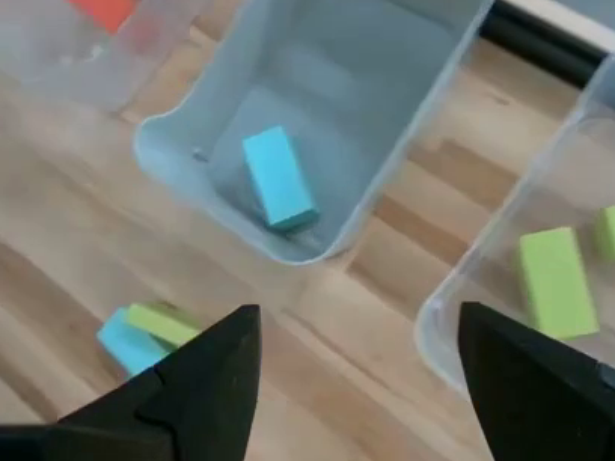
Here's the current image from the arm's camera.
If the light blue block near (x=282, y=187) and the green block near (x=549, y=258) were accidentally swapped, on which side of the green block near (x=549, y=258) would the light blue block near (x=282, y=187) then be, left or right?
Right.
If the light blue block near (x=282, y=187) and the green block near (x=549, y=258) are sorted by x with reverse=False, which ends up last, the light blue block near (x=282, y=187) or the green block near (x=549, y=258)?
The green block.
